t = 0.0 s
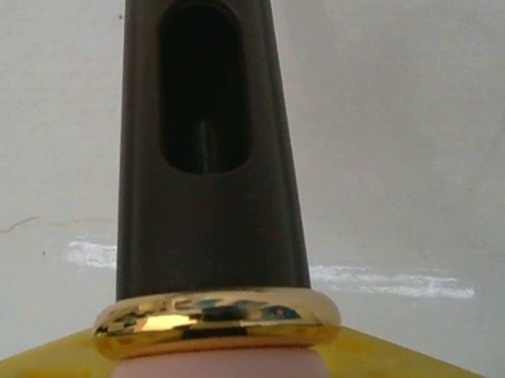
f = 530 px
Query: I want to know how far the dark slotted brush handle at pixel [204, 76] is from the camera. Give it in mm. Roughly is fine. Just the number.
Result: 79
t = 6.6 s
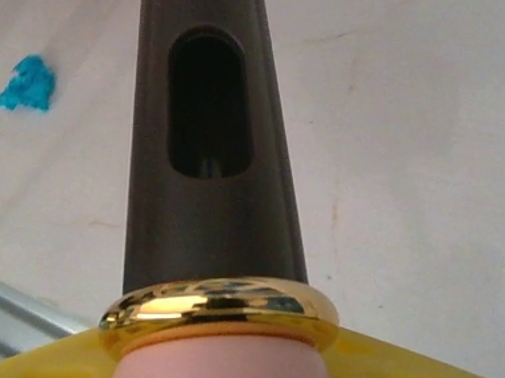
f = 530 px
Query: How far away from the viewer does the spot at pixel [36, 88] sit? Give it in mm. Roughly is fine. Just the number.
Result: 381
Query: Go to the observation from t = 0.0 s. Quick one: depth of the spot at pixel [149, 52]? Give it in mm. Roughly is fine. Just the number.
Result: 78
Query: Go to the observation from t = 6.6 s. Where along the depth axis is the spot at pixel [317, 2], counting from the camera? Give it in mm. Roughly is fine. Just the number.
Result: 324
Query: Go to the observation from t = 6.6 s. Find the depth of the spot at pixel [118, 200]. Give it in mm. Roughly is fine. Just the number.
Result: 358
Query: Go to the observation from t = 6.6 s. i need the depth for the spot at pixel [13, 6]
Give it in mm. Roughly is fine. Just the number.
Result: 422
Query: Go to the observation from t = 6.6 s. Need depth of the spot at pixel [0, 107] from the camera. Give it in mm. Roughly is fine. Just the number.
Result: 412
